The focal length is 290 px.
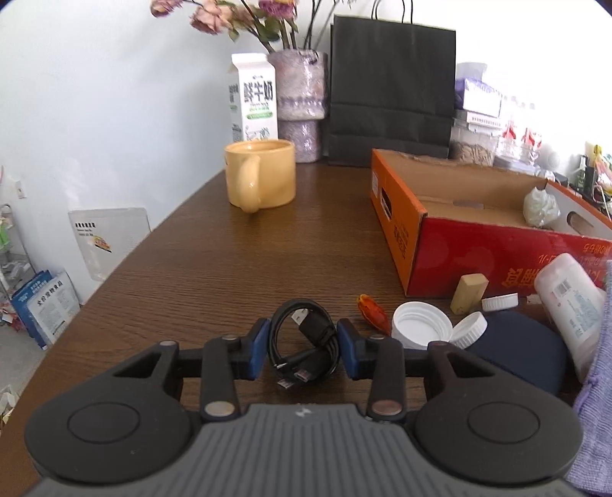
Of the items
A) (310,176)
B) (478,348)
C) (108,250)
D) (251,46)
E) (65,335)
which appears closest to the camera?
(478,348)

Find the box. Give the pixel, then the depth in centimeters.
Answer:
(477, 249), 18.0 centimeters

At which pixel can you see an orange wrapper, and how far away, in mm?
(373, 312), 184 mm

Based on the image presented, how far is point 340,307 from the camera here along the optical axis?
8.18 inches

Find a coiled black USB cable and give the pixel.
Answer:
(303, 340)

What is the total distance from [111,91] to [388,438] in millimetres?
950

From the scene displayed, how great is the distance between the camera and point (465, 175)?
36.4 cm

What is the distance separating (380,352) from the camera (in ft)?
0.30

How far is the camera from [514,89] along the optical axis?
0.49 m

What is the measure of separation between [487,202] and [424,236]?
0.30 metres

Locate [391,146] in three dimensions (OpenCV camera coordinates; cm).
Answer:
(17.4, -21.9, 53.0)

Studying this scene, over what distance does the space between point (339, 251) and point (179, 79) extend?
64.4 cm

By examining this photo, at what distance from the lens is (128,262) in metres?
0.26

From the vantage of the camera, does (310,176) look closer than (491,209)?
No

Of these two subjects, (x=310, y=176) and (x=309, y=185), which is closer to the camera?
(x=309, y=185)

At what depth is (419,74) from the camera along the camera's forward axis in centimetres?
44.6

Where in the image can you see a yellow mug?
[262,177]

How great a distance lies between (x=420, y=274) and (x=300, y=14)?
62.3cm

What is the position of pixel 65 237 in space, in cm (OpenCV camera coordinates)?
(-100.1, -7.4, 88.7)

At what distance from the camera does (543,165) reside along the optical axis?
0.55 m

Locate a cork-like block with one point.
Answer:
(468, 292)

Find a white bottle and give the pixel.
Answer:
(570, 306)

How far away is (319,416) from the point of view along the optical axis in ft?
0.19
